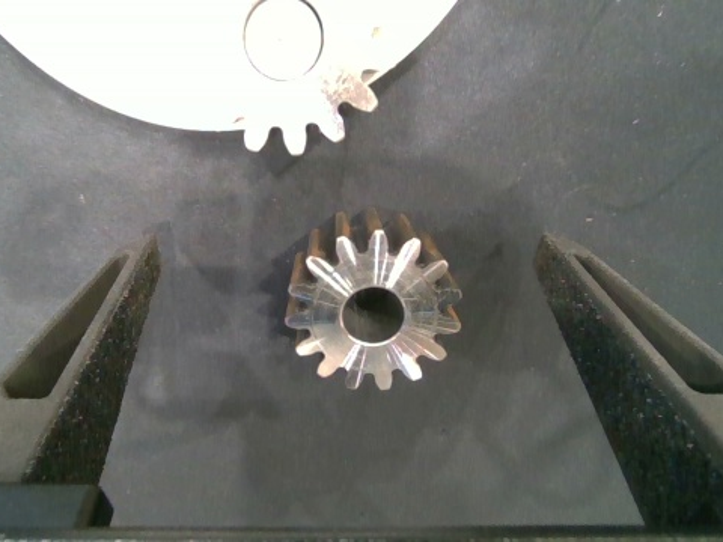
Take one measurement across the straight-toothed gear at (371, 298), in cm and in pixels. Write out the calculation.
Real size ≈ 3.9 cm
Endpoints: (290, 295), (453, 303)
Size in pixels = sqrt((453 - 290)^2 + (303 - 295)^2) = 163 px
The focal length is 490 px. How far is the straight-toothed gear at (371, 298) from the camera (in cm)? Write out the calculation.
Depth = focal length * real size / size in pixels = 490 * 3.9 / 163 = 11.7 cm
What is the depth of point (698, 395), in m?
0.075
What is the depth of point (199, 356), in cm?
15.2
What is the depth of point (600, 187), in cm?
12.9
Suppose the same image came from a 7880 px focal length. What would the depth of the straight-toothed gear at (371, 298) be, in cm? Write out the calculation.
Depth = focal length * real size / size in pixels = 7880 * 3.9 / 163 = 188.5 cm
